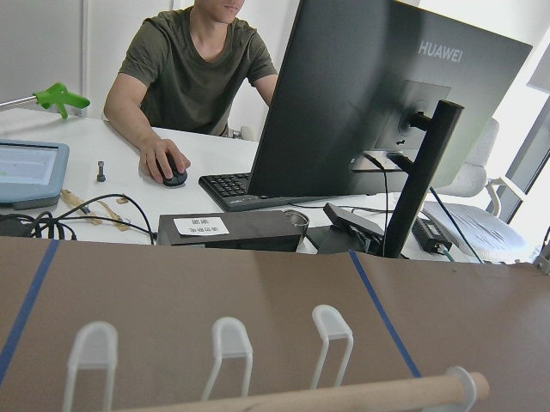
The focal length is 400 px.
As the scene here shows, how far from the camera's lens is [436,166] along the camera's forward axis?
0.64m

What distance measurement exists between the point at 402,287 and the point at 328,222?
344mm

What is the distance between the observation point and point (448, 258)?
0.81 m

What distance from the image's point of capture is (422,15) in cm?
56.8

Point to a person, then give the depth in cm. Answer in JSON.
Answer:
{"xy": [198, 60], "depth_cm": 125.3}

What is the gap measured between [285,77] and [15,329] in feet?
1.35

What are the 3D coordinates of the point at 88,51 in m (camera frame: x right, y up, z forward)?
(-0.975, 0.798, 2.058)

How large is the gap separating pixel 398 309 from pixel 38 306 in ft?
1.36

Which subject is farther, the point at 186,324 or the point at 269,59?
the point at 269,59

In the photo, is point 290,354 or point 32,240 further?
point 32,240

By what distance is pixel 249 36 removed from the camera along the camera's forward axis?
1301 mm

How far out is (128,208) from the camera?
750 mm

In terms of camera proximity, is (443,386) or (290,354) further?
(290,354)

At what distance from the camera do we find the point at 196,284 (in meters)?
0.47

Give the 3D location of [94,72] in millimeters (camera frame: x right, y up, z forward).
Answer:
(-967, 708, 2121)

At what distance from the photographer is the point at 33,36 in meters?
1.97

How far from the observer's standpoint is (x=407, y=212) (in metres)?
0.68

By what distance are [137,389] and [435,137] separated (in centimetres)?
53.4

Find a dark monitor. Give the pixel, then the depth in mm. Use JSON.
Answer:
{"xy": [378, 112], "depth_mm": 630}

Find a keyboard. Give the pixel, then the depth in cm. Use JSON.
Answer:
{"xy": [236, 191], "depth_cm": 87.7}
